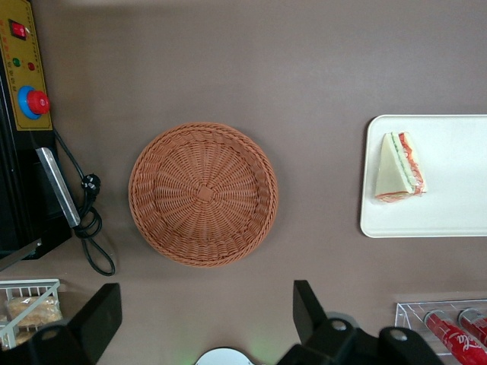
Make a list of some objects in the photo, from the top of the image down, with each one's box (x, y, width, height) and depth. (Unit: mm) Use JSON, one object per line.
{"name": "black toaster oven", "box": [0, 0, 71, 259], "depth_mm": 516}
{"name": "white rectangular tray", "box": [361, 115, 126, 123], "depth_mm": 624}
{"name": "round brown wicker basket", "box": [129, 122, 149, 145], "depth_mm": 622}
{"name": "wrapped sandwich", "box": [375, 132, 52, 70], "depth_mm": 556}
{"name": "packaged bread", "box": [7, 297, 55, 31], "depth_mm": 641}
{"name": "clear plastic bin", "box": [395, 300, 92, 65], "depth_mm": 699}
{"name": "red soda can", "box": [424, 309, 63, 56], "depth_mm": 585}

